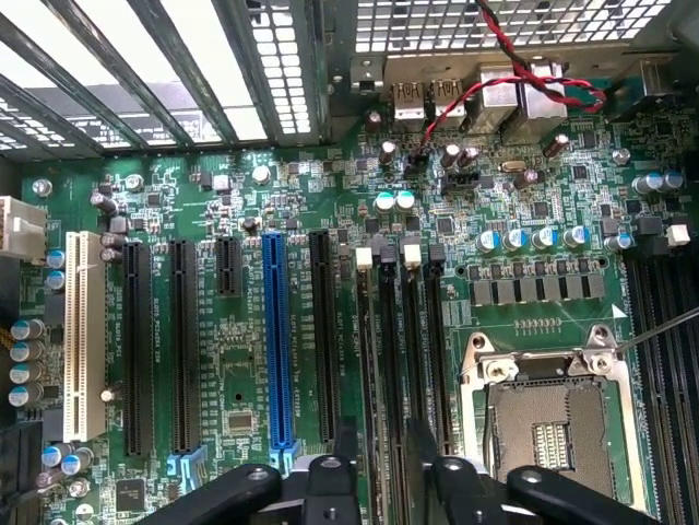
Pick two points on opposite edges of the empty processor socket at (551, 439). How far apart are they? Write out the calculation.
Physical size ≈ 5.0 cm
Edge pixels: (492, 443), (604, 436)
Size in pixels = √((604 - 492)² + (443 - 436)²) = 112 px
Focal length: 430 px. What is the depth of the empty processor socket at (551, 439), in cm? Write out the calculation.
Distance = focal length · physical size / size in pixels = 430 · 5.0 / 112 = 19.2 cm
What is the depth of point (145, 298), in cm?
18.8
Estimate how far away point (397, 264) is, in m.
0.194
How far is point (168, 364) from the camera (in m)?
0.187
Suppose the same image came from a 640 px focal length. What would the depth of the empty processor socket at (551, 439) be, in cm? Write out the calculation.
Distance = focal length · physical size / size in pixels = 640 · 5.0 / 112 = 28.6 cm
